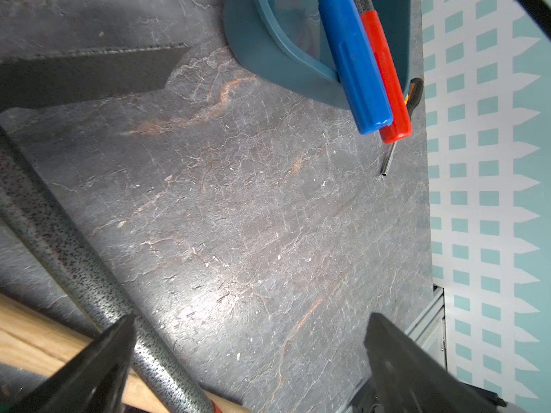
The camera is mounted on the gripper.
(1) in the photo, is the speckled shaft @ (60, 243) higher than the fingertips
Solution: Yes.
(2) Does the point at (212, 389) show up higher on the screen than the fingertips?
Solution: No.
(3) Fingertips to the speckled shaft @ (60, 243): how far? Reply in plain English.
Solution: The Euclidean distance from the gripper fingertips to the speckled shaft @ (60, 243) is 0.105 m.
